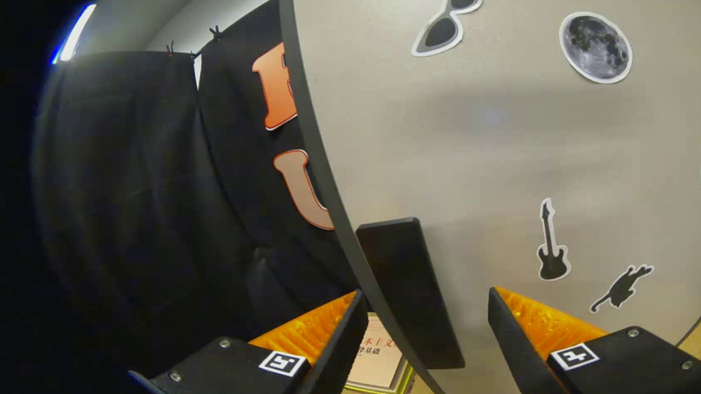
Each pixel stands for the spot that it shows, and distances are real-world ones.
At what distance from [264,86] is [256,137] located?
0.582 feet

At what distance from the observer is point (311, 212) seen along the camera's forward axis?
76.9 cm

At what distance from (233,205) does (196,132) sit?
0.346m

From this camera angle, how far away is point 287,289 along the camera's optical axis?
97.6 cm

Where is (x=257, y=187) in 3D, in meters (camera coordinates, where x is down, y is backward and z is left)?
(-0.033, -0.878, 0.315)

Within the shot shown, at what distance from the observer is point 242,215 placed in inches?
37.22

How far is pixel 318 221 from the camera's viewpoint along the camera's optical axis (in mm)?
771

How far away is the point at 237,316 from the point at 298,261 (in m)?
0.401

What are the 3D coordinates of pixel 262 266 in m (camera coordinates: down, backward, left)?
(0.291, -0.949, 0.336)

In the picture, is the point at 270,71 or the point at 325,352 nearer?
the point at 325,352

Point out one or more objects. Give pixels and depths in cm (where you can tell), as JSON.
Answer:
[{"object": "guitar", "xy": [552, 245]}, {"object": "shoe cabinet door", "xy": [520, 136]}, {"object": "book", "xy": [383, 368], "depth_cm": 44.7}, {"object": "moon", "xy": [595, 46]}]

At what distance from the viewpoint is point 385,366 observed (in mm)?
451

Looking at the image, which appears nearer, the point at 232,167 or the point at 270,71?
the point at 270,71

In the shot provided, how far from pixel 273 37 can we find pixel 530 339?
87.1 centimetres

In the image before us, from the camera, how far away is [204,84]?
0.843m

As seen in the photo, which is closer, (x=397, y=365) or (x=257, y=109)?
(x=397, y=365)

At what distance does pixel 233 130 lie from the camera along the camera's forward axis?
0.836 metres

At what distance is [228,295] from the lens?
912mm
